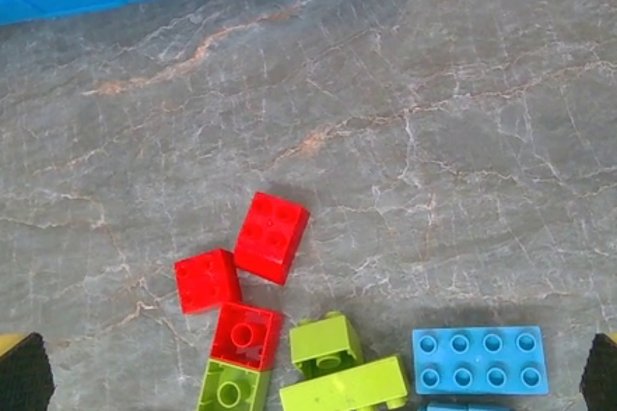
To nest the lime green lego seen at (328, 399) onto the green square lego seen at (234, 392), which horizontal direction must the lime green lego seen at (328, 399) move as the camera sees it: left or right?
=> Left.
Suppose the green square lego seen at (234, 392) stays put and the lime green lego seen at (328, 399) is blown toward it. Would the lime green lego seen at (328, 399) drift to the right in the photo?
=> No.
